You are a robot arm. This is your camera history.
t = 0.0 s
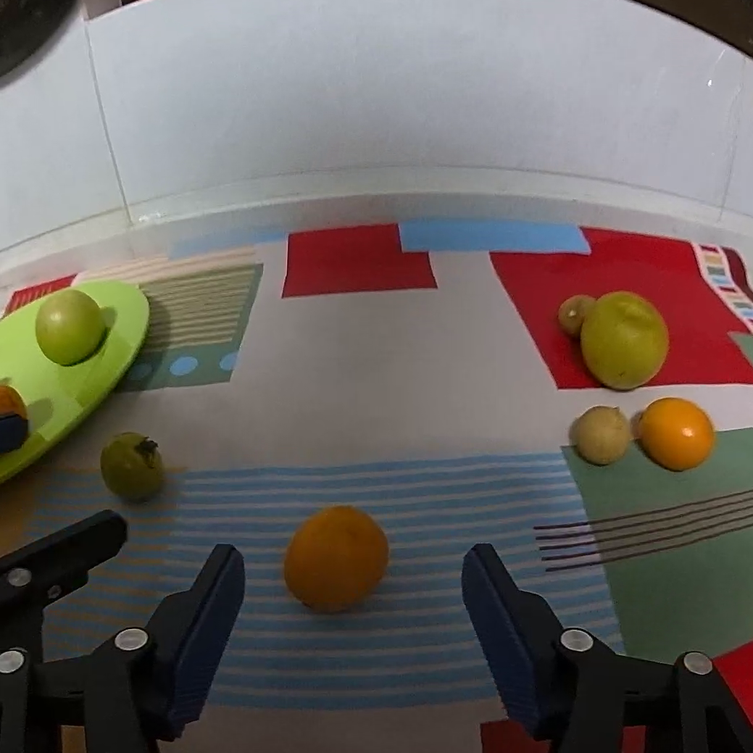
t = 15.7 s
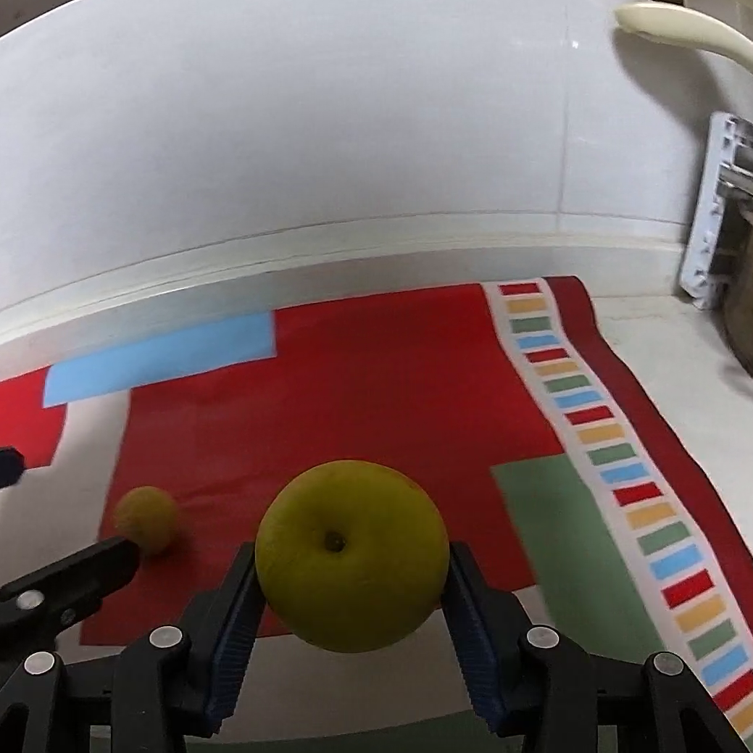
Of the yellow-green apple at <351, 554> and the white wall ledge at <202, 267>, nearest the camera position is the yellow-green apple.
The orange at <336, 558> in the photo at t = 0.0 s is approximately 3.2 centimeters in width.
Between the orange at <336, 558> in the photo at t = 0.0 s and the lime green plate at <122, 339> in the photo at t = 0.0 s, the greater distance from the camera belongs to the lime green plate.
